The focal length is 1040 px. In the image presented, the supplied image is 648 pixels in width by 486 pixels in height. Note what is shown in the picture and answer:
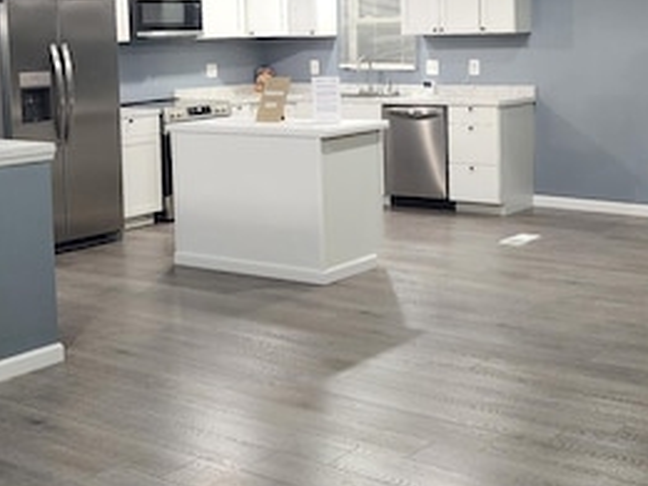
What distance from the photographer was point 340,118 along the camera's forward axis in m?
5.90

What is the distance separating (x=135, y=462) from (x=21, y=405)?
0.78m

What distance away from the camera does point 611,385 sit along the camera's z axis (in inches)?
159

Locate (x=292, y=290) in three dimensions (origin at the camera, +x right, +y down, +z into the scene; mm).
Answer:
(-162, 241, 5584)

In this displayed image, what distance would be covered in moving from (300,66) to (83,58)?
9.40 ft

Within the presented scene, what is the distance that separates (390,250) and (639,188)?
84.9 inches

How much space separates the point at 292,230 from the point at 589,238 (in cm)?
220

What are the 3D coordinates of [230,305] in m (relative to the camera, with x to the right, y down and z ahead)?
(-0.47, 0.30, 5.31)

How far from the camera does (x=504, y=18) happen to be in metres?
7.65

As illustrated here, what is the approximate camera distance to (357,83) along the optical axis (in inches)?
351

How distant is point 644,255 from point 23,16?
4.04 metres

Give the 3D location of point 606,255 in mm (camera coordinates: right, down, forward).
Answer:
(1711, 68, 6280)

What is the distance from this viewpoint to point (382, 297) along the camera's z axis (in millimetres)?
5407

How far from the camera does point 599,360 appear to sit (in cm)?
435

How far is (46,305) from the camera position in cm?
443

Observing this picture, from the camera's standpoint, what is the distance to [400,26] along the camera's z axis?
8552 mm

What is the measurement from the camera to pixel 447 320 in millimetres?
4983
